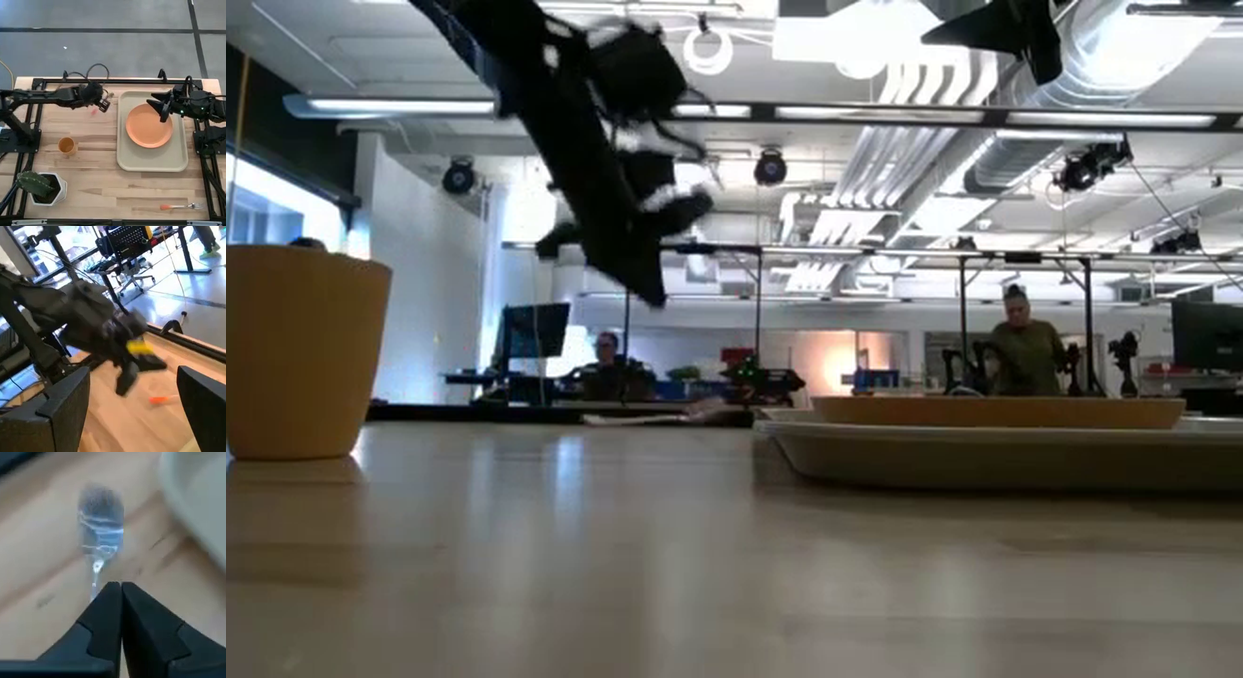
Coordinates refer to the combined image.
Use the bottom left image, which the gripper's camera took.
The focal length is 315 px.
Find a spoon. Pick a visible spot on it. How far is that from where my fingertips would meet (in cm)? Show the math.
Where the fingertips would meet: pixel (123, 597), depth ≈ 11.0 cm
Spoon: pixel (100, 526), depth ≈ 24.5 cm
Ahead = object depth - fingertip depth = 24.5 - 11.0 = 13.5 cm
Right of the fingertips ≈ -0.5 cm
Down from the fingertips ≈ -3.2 cm
Total distance = sqrt(ahead^2 + right^2 + down^2) = sqrt(13.5^2 + (-0.5)^2 + (-3.2)^2) = 13.9 cm
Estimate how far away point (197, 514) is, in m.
0.25
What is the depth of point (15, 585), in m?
0.23
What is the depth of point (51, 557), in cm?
23.9
